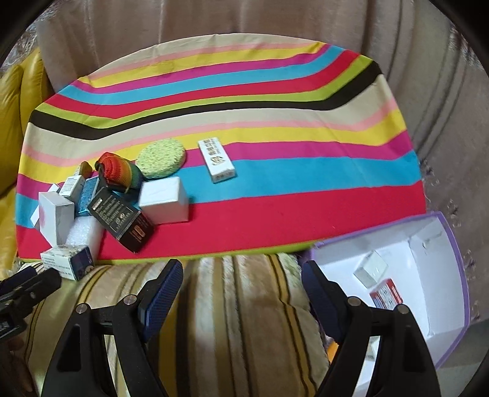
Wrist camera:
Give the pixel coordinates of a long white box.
217,160

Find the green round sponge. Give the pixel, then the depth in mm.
161,158, 242mm

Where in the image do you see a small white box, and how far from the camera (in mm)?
371,267, 235mm

